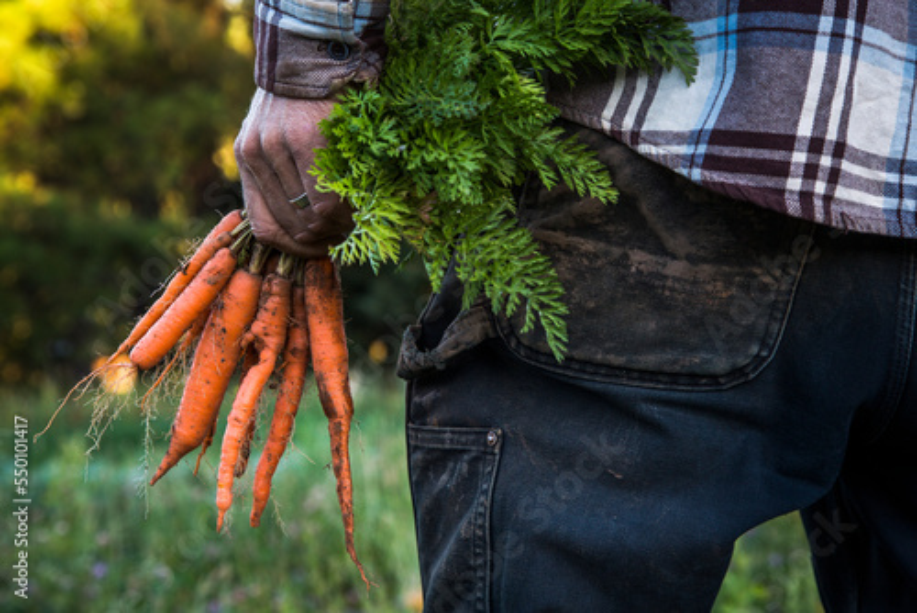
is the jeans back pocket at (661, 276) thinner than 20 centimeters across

yes

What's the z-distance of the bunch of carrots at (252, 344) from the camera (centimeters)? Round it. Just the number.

84

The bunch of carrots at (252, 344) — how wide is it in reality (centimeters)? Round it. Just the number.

16

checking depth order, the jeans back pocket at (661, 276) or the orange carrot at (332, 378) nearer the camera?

jeans back pocket

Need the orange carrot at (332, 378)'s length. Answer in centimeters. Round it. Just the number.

20

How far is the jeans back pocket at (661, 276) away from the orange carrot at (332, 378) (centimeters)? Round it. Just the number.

23

